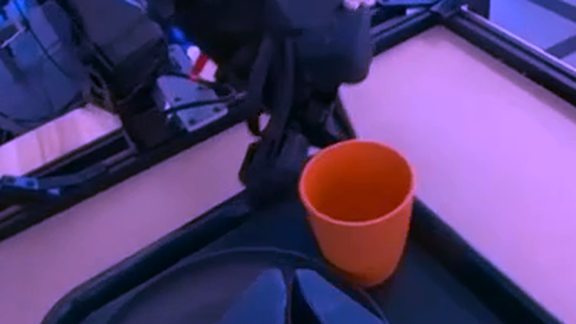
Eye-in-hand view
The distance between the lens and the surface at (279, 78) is 40.1cm.
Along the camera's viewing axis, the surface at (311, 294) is 9.2cm out.
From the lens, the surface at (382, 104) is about 60.3cm away.
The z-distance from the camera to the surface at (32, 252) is 55.6cm.
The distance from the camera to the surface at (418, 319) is 41.8cm.
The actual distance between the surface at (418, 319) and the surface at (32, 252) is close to 39.5cm.
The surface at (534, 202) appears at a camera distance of 47.3cm.
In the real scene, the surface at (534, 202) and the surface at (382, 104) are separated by 19.3cm, point to point.
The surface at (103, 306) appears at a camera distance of 49.1cm.
